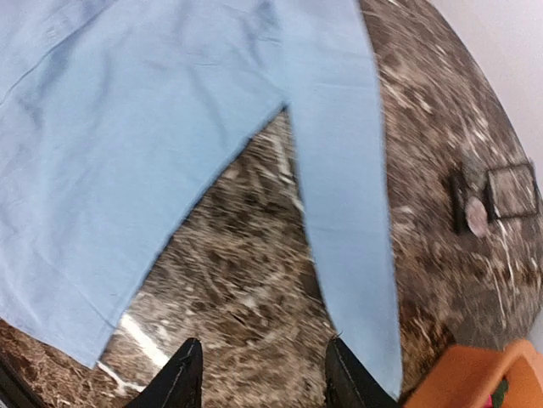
1. Advance the TCP 10 cm along its approach direction: would it remain short of the cloth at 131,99? Answer yes or no.
Yes.
2. what's the in-plane offset to the cloth from the tool tip's line
(Unit: centimeters) Just the number. Use signs: + is right and down.
(-11.6, -7.3)
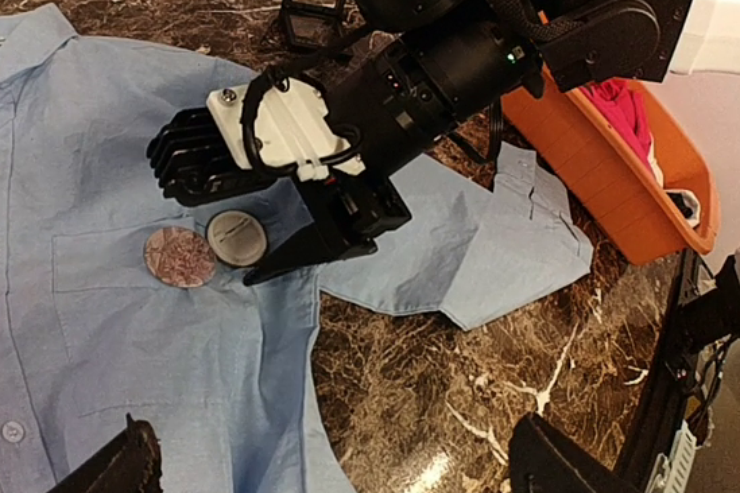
3. Advance the TCP 10 cm along its approach direction: would it remain short of the white button at 12,430? Answer yes or no.
No.
4. what's the in-plane offset to the white button at 12,430 from the tool tip's line
(Unit: centimeters) Just the number. Count right and down as positive.
(-16.3, 9.1)
